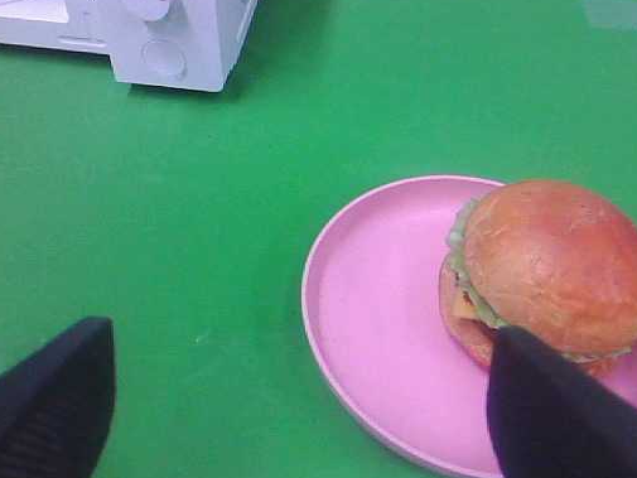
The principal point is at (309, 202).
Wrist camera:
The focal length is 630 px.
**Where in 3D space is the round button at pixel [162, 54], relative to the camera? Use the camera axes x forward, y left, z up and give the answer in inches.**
19.5, 4.5, 4.5

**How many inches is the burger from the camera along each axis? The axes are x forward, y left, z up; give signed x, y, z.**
12.3, -4.6, -1.1

